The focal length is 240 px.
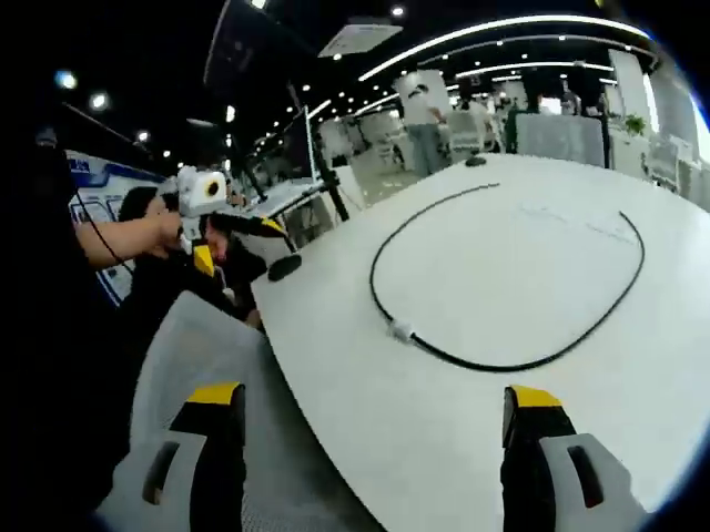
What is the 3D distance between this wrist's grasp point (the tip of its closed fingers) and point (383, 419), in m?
0.138

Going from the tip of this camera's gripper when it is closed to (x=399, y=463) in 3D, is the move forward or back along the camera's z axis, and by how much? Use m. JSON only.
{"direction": "forward", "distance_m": 0.052}

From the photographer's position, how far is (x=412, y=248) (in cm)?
50.0

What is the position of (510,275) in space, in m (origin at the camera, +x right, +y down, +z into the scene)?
(0.259, -0.001, 0.363)

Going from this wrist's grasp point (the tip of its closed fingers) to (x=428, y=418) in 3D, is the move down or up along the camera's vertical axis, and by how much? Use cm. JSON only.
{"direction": "down", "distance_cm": 9.2}

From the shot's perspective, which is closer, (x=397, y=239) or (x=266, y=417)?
(x=266, y=417)

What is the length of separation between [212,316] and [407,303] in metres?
0.328

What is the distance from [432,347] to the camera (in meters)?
0.283

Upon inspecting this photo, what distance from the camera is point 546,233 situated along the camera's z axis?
44.5 centimetres

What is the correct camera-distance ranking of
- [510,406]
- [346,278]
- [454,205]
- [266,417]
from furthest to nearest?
[454,205]
[346,278]
[266,417]
[510,406]

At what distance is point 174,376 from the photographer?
20.0 centimetres

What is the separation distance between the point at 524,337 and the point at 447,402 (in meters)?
0.142

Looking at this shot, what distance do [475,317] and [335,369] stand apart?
0.689ft

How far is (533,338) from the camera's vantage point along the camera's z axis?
0.828 feet

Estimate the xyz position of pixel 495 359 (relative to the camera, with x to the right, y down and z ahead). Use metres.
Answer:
(0.162, 0.105, 0.248)

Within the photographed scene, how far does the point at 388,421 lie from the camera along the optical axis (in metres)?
0.220

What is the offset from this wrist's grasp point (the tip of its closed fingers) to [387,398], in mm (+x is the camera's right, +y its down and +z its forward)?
(22, 80, 119)

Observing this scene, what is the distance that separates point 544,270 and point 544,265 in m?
0.020

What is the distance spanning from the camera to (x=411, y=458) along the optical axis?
7.08 inches

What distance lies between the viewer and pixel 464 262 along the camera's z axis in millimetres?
423

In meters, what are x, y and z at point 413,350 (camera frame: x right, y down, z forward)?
(0.063, 0.098, 0.293)

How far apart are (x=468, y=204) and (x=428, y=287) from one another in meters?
0.413

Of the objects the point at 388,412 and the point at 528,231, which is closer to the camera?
the point at 388,412

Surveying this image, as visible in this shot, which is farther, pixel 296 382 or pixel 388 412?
pixel 296 382

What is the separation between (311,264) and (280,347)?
0.238 metres

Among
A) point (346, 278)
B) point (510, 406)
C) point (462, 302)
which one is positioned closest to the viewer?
point (510, 406)

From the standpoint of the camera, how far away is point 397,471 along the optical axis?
170mm
